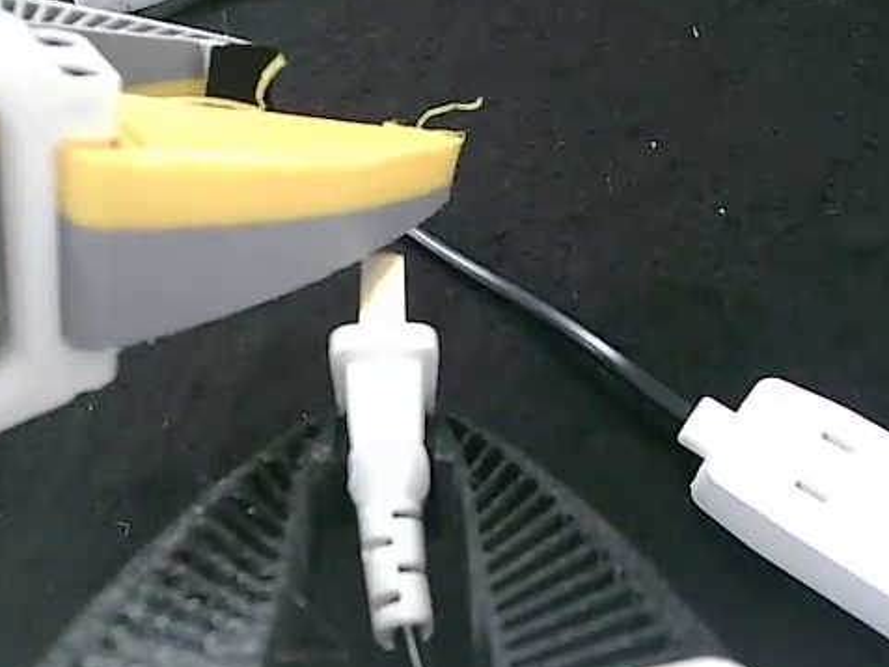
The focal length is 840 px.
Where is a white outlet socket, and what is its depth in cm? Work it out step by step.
Position in the image: (850, 505)
Edge pixels: (792, 575), (879, 425)
Apparent size = sqrt((879 - 792)**2 + (575 - 425)**2) = 173 px
True size ~ 3.3 cm
Distance = focal length * true size / apparent size = 840 * 3.3 / 173 = 16.0 cm
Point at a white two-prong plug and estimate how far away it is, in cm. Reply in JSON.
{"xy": [382, 401], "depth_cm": 11.6}
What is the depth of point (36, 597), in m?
0.179
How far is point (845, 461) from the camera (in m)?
0.157
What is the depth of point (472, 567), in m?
0.096
